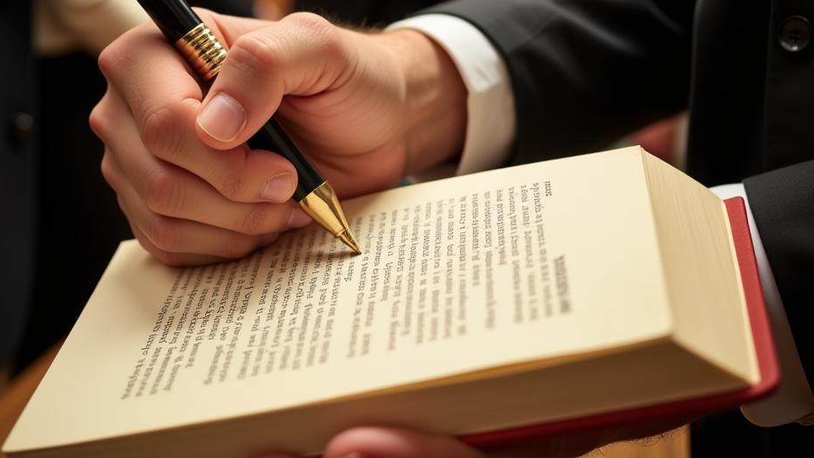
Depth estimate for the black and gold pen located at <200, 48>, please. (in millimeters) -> 368 mm.
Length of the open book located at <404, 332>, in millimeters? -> 185 mm.
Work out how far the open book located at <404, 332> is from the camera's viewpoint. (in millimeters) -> 300 mm.
